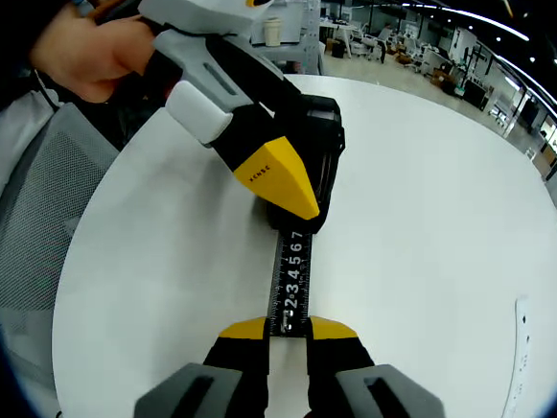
Operator: I wonder if pixel (153, 250) is further away from the camera than pixel (445, 129).
Robot: no
Operator: farther from camera: pixel (197, 76) than pixel (147, 223)?
Robot: no
Operator: What depth would a depth sensor at the camera report for pixel (159, 262), in mm? Just the number.
Robot: 148
Operator: What depth does the camera see pixel (286, 285) at, in mm? Just the number.
Robot: 118
Operator: Camera distance of pixel (326, 58), in mm? Just the number.
Robot: 2913
